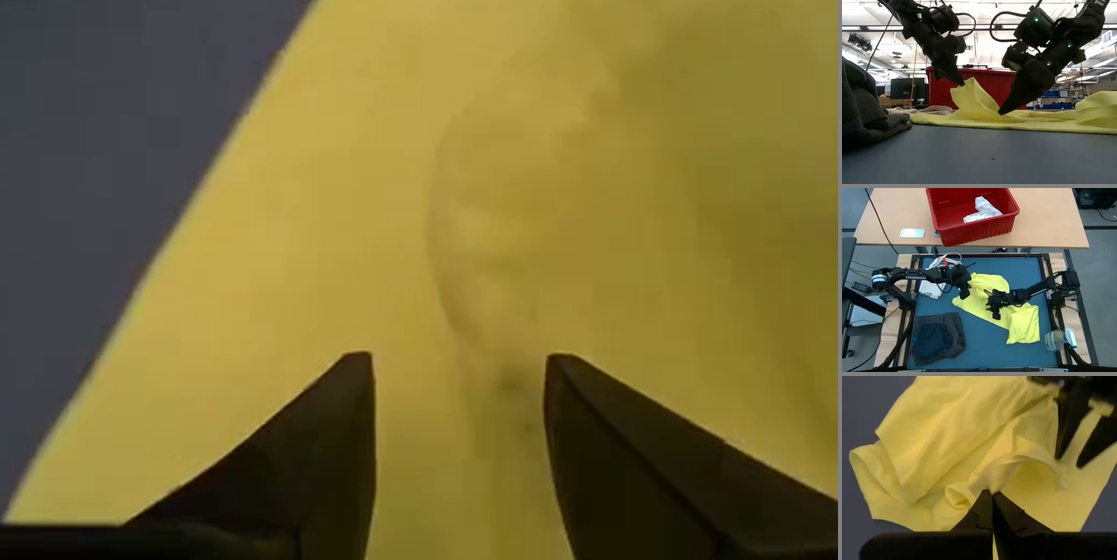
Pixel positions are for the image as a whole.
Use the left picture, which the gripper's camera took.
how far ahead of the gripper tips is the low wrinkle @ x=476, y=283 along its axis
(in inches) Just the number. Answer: 1.4
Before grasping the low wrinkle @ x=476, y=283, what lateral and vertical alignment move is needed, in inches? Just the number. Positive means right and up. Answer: [0.3, 0.1]
